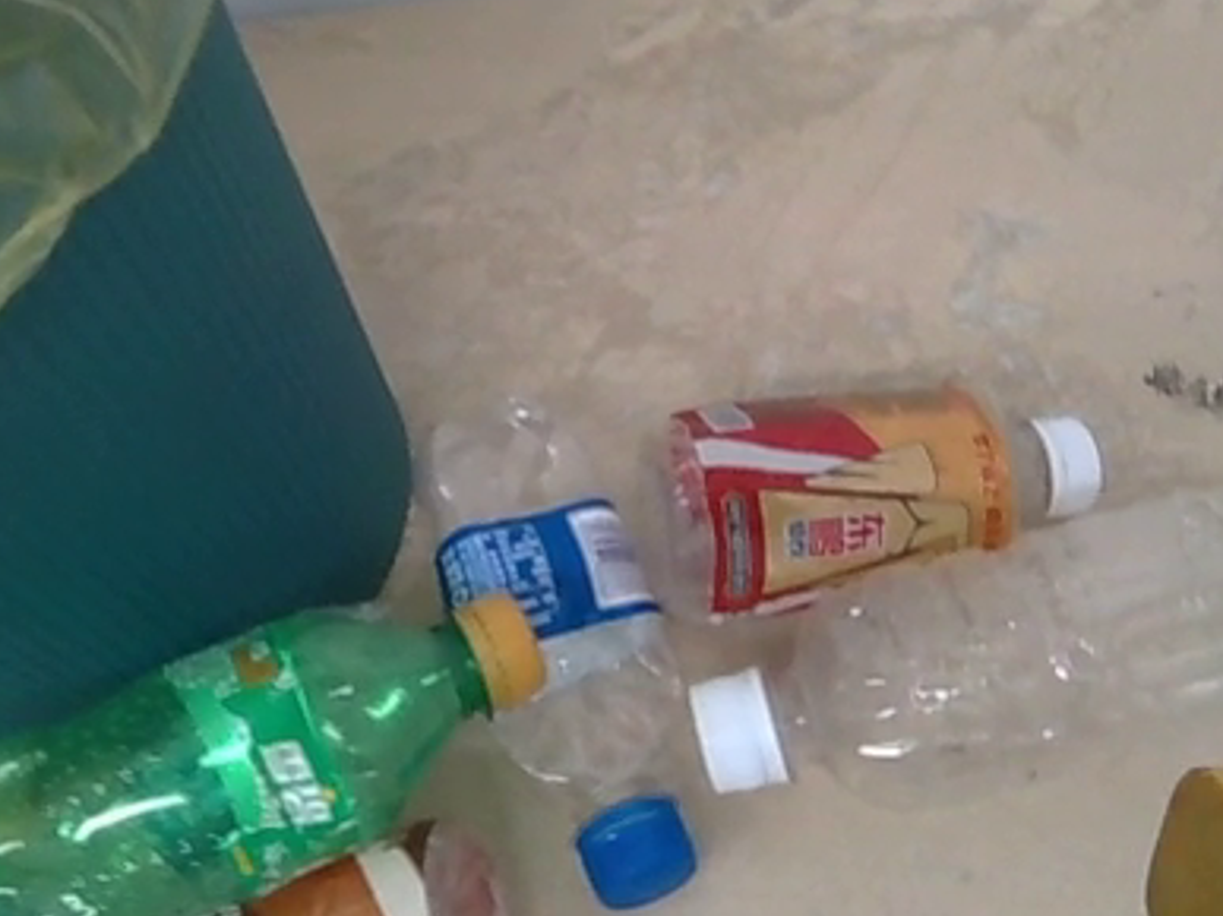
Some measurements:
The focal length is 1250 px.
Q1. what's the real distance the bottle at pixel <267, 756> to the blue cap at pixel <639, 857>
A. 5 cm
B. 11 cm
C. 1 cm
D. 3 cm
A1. B

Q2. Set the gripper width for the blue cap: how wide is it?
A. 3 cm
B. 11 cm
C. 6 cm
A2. A

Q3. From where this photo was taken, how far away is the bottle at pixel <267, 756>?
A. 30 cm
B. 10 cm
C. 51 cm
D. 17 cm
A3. A

